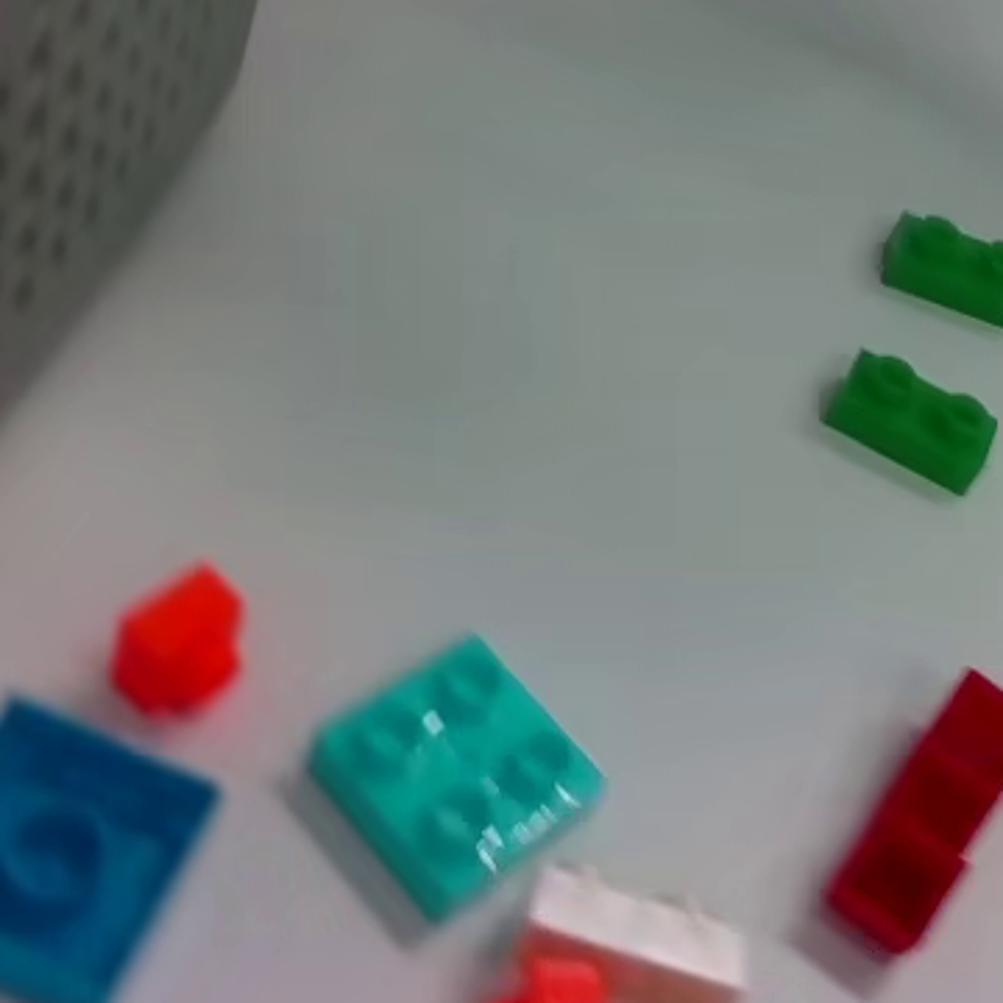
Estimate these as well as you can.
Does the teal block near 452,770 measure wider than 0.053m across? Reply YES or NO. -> NO
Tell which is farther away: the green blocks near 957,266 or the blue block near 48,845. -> green blocks
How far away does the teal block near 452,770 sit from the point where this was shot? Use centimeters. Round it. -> 25
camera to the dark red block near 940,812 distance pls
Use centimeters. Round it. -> 27
